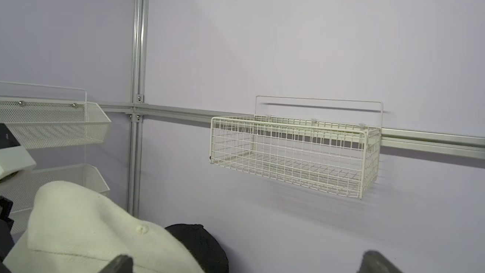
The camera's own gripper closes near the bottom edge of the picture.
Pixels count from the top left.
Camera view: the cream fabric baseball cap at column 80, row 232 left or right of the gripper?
left
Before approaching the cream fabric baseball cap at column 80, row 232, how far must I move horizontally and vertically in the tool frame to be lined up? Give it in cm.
left: 13.4; down: 7.4
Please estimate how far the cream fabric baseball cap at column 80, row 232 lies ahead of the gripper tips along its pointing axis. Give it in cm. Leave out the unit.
7.9
